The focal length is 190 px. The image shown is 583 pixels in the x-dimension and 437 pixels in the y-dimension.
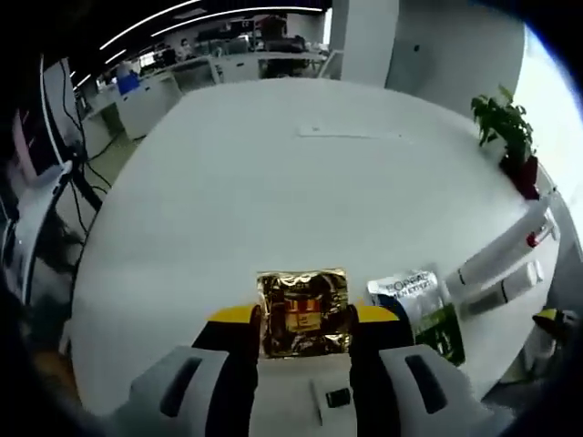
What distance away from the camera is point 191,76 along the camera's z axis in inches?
47.63

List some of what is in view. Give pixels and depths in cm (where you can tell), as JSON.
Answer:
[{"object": "round white table", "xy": [274, 182], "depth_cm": 29.0}, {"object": "potted plant", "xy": [507, 127]}, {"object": "gold foil sachet", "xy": [304, 312], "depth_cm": 10.9}]

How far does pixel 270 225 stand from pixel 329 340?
168 millimetres

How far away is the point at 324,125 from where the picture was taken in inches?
16.39

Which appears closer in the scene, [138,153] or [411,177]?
[411,177]

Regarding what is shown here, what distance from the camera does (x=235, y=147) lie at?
0.347 meters

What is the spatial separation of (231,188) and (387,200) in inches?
9.48

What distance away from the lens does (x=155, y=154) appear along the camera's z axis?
1.145 ft

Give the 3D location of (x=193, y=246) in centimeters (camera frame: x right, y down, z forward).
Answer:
(-13.0, 3.6, 22.0)

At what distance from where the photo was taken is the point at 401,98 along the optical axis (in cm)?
70.3

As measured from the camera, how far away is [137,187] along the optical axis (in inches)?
11.21

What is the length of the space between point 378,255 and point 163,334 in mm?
275

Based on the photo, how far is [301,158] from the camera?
32.8 cm

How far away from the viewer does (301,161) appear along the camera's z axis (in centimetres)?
32.3

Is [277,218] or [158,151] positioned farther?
[158,151]

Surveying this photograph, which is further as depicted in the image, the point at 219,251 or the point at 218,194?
the point at 218,194

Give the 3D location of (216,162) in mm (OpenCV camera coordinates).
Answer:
(-145, -101, 320)

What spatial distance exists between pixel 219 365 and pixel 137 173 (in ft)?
1.443
